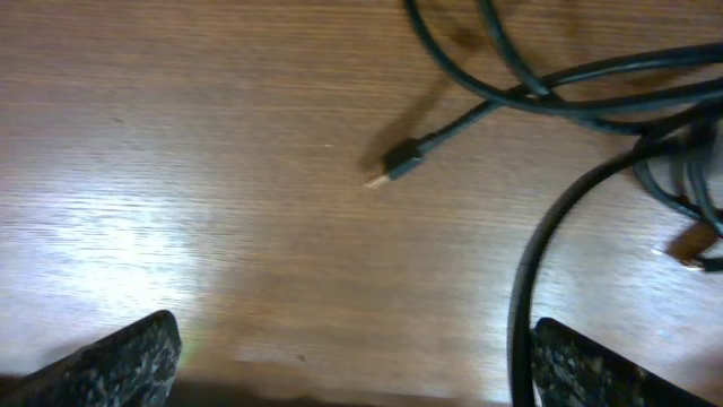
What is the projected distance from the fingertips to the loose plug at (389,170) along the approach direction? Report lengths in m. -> approx. 0.111 m
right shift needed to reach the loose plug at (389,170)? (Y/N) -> Y
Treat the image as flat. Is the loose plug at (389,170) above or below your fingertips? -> above
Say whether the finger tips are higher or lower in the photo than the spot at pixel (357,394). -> higher
